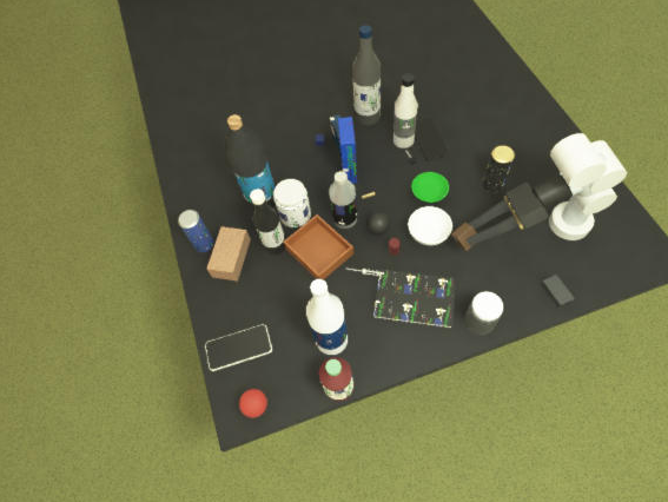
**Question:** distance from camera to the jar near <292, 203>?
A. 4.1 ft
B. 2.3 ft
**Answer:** A

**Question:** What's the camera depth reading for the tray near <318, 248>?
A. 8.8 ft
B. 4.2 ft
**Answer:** B

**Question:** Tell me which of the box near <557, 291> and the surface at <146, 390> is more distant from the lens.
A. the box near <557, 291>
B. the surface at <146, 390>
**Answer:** B

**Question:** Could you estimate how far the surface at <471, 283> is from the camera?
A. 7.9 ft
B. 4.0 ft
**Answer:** B

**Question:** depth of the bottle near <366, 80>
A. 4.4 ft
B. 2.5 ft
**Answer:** A

